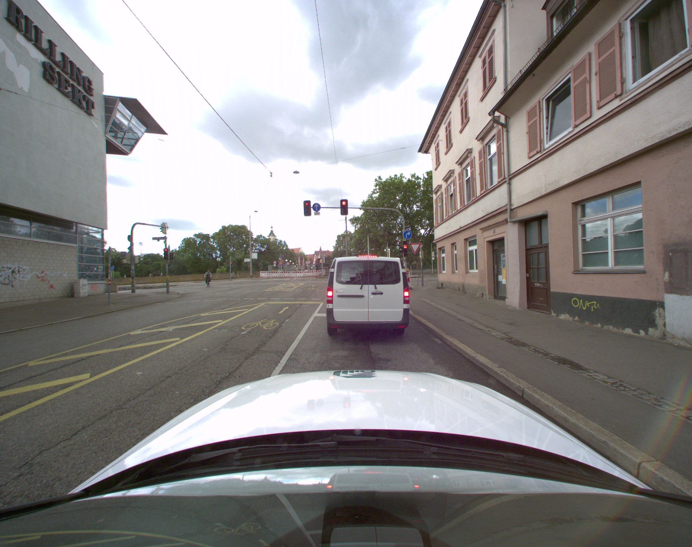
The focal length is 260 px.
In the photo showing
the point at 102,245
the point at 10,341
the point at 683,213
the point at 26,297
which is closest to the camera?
the point at 683,213

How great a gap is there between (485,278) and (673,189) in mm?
7018

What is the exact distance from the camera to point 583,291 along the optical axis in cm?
657

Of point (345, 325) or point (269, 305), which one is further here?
point (269, 305)

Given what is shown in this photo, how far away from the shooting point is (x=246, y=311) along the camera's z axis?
9.69 metres

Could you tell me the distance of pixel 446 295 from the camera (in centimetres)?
1342

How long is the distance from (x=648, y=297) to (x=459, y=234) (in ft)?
32.4

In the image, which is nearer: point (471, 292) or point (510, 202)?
point (510, 202)

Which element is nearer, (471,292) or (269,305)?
(269,305)

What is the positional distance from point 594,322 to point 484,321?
2.38m

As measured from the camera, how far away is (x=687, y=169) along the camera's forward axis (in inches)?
177

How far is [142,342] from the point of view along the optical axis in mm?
5694

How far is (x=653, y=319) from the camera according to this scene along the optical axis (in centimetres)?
504

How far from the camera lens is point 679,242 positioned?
182 inches

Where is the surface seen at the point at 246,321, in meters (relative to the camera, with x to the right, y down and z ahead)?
(-3.17, 1.49, 7.85)

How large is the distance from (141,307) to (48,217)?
29.9 feet

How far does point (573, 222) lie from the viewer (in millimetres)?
6855

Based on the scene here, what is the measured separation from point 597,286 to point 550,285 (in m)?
1.43

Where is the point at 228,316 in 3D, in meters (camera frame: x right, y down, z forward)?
(-4.12, 1.48, 8.72)

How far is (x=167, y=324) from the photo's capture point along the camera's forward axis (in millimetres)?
7538

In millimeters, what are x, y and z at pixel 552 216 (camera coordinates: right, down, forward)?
(5818, -1593, 7484)

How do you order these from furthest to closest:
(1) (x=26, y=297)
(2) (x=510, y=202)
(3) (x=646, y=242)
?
(1) (x=26, y=297), (2) (x=510, y=202), (3) (x=646, y=242)

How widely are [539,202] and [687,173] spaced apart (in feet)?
11.5
